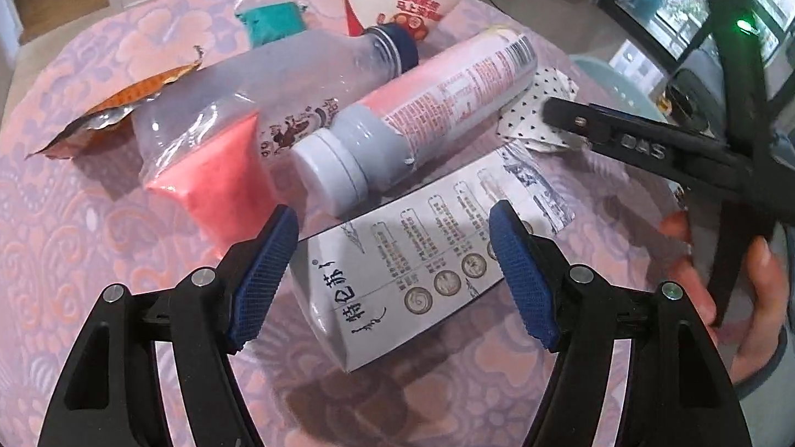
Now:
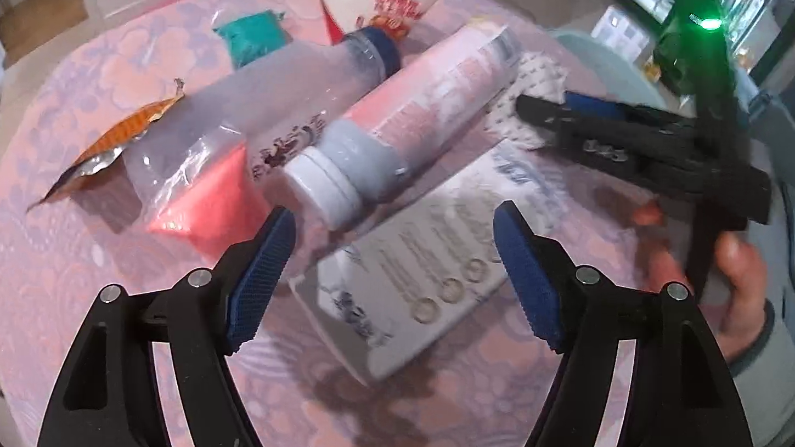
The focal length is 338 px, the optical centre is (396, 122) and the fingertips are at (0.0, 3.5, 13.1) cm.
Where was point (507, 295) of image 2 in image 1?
[506, 300]
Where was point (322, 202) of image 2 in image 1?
[328, 185]
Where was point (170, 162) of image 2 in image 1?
[179, 125]
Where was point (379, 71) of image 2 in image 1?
[396, 66]
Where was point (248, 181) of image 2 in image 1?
[256, 155]
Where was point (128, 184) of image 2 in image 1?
[133, 151]
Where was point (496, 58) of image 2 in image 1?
[512, 63]
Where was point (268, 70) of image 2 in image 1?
[286, 50]
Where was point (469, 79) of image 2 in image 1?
[484, 79]
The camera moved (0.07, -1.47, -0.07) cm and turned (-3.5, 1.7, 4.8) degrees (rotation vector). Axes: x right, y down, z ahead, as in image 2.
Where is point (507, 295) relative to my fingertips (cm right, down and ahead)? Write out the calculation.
In image 1: (506, 300)
Lens distortion: noticeable, but triangulation still works here
Corrected for the turn = (506, 300) rotated by (3.5, -1.7, -4.8) degrees = (505, 264)
Shift in y = 264 - 295 = -31 px
Pixels from centre = 264 - 122 = 142 px
Depth = (focal length * move down - pixels from centre * move ahead) / shift = (338 * (-1.47) - 142 * (-0.07)) / (-31) = (-496.86 - (-9.94)) / (-31) = -486.92 / (-31) = 15.7 cm
Right of the camera ~ 5.9 cm
Down from the camera ~ 9.3 cm
Offset = (right, down, depth) - fingertips = (5.9, 9.3, 15.7) - (0.0, 3.5, 13.1) = (5.9, 5.8, 2.6) cm
Between the fingers? no
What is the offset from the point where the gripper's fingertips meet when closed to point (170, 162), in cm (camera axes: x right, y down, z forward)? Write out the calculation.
In image 1: (179, 125)
Lens distortion: too large to triangulate
Depth by eye ~ 11.2 cm
Right of the camera ~ -9.0 cm
Down from the camera ~ 1.6 cm
Offset = (right, down, depth) - fingertips = (-9.0, 1.6, 11.2) - (0.0, 3.5, 13.1) = (-9.0, -1.9, -1.9) cm
Between the fingers? no
